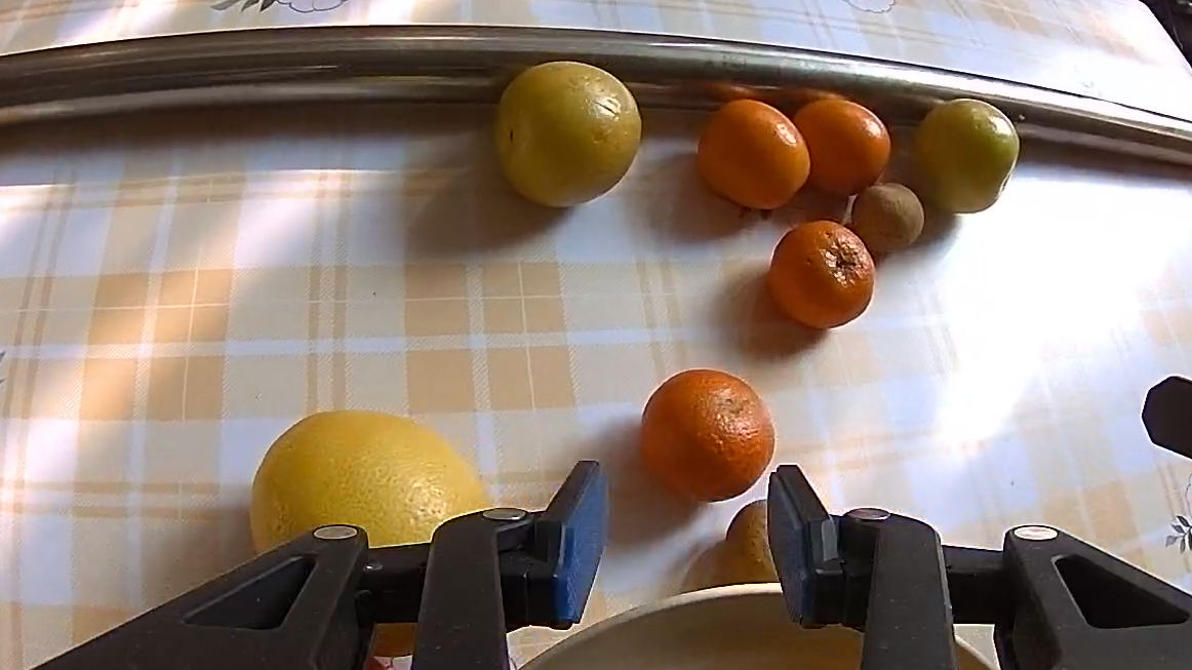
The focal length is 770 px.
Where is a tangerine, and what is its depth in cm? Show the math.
Location: (709, 434)
Edges: (638, 436), (775, 436)
Apparent size = 775 - 638 = 137 px
Actual size ≈ 3.8 cm
Depth = focal length × actual size / apparent size = 770 × 3.8 / 137 = 21.4 cm
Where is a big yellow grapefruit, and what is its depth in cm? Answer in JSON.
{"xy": [365, 494], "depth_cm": 14.7}
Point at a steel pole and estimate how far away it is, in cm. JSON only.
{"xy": [288, 68], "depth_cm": 22.6}
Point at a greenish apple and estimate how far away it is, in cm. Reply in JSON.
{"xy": [965, 155], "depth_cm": 28.3}
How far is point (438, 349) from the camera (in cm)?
22.1
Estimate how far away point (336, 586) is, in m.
0.079
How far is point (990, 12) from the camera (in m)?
0.416
